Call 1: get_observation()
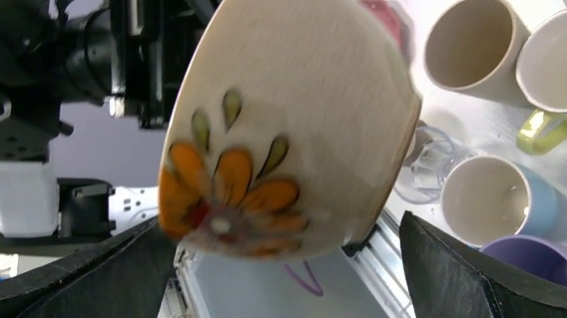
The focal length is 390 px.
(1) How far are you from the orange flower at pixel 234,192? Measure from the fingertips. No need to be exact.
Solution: 41mm.
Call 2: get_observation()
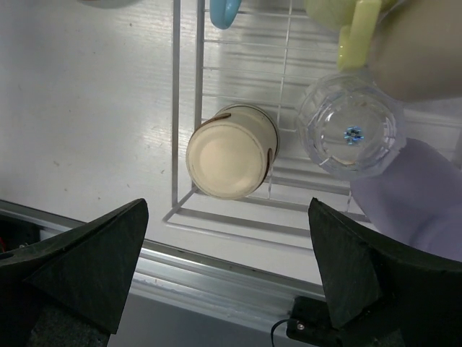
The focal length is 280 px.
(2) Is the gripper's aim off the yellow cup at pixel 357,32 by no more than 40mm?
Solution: No.
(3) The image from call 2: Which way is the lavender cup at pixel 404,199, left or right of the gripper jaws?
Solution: Right.
